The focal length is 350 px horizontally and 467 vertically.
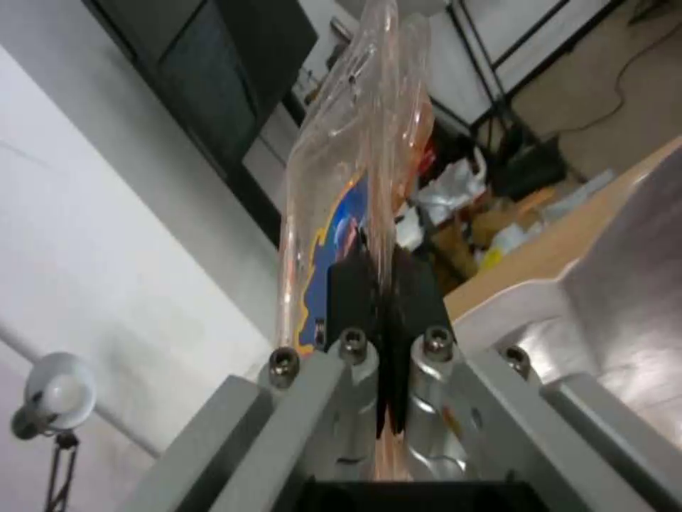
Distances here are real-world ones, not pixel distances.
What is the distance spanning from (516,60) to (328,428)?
3.02 m

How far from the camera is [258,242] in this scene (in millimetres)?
897

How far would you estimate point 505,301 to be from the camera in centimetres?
21.6

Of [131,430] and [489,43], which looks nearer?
[131,430]

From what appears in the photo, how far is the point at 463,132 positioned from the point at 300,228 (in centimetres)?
270.5

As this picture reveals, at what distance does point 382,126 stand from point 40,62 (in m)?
0.74

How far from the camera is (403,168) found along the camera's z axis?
0.14 meters

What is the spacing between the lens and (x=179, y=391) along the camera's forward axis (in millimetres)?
897

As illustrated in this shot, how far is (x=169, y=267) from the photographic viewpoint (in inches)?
28.57

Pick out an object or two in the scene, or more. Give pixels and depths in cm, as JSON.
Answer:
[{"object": "tray", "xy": [625, 306], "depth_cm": 22.0}]

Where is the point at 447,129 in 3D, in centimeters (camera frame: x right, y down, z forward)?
(81.2, -73.5, 268.7)

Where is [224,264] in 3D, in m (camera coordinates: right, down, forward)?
(-0.268, 0.016, 0.776)

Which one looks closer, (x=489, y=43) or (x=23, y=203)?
(x=23, y=203)

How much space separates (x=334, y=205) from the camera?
150 millimetres

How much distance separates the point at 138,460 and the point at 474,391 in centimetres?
116.8

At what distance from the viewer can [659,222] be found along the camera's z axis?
0.636 feet

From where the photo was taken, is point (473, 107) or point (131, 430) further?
point (473, 107)

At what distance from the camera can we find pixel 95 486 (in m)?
1.04
